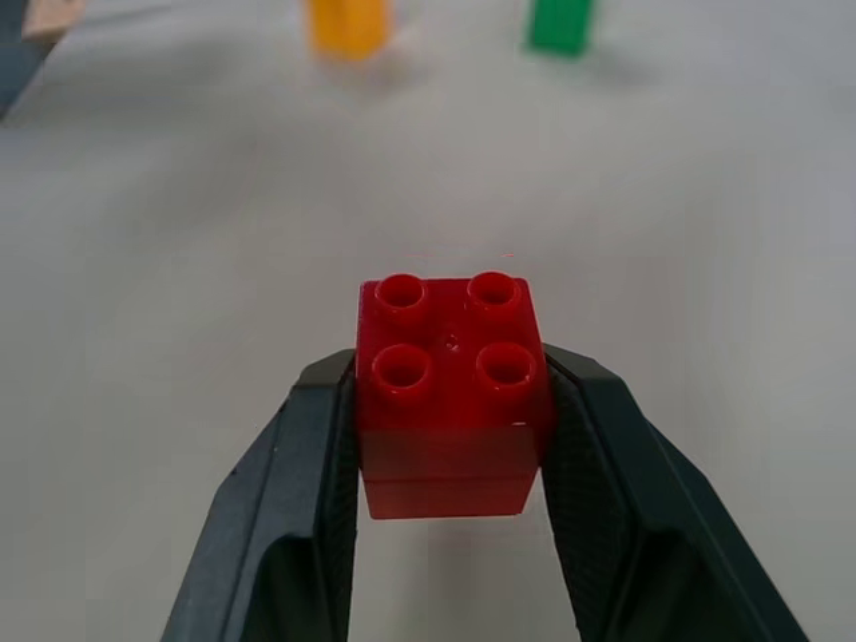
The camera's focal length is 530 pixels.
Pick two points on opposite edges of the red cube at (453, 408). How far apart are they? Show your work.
Real size ≈ 4.3 cm
Endpoints: (450, 278), (457, 516)
Apparent size = √((457 - 450)² + (516 - 278)²) = 238 px
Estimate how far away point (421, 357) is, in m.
0.079
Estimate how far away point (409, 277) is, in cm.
8.9
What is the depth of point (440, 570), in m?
0.087
